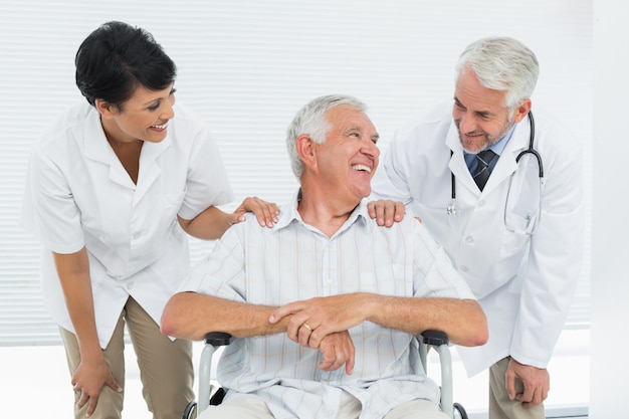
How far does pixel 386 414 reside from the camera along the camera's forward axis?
1.83 metres

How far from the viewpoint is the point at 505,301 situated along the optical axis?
7.63 ft

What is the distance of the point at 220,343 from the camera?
72.3 inches

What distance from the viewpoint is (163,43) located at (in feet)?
11.9

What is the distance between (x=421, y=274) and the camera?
2035mm

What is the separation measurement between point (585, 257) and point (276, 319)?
9.26 ft

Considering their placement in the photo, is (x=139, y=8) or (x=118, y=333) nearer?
(x=118, y=333)

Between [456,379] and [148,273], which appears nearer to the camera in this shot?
[148,273]

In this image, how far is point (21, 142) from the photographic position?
3.62 meters

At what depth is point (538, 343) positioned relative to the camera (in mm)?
2172

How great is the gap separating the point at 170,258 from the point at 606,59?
1797 mm

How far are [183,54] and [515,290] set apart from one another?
2.07m

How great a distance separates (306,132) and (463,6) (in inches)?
81.2

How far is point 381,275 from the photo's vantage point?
79.7 inches

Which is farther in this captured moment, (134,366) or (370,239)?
(134,366)

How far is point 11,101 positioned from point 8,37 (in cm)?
30

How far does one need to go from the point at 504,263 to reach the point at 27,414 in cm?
227

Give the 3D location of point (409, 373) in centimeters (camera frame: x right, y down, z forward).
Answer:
(25, 44, 201)

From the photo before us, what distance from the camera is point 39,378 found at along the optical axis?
3748 mm

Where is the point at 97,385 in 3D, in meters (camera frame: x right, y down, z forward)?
(-0.63, 0.51, 2.19)

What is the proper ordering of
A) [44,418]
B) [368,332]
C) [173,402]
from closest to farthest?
[368,332], [173,402], [44,418]

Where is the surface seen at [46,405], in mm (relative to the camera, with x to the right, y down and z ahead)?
(-1228, 899, 3451)

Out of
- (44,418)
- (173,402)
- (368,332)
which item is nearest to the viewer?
(368,332)
